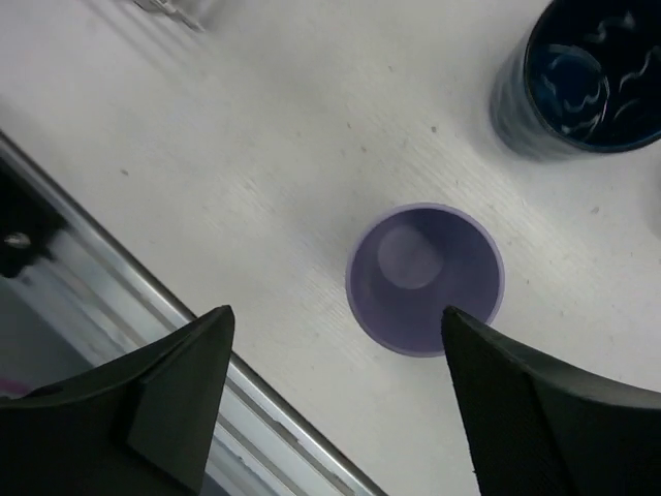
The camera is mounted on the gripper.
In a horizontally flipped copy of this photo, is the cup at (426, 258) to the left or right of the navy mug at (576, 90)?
right
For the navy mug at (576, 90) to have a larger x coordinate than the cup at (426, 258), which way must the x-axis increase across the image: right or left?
right
